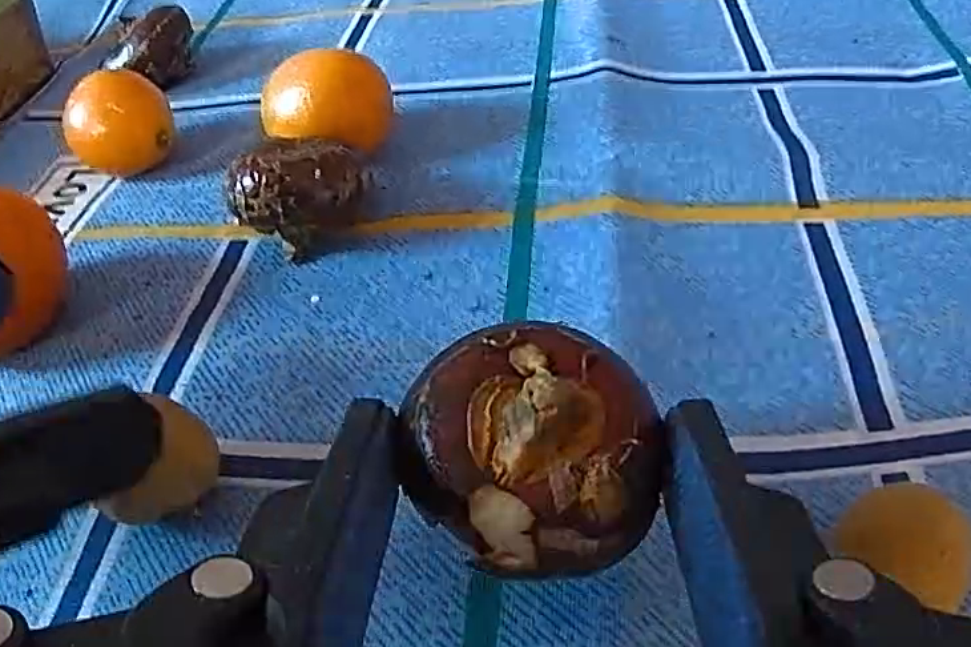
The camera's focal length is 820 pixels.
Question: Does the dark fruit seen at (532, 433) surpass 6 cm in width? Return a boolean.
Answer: false

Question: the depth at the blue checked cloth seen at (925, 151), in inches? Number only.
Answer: 8.9

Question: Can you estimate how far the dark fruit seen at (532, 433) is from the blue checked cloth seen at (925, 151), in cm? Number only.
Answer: 17.7

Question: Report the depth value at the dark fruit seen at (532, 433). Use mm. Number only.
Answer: 107

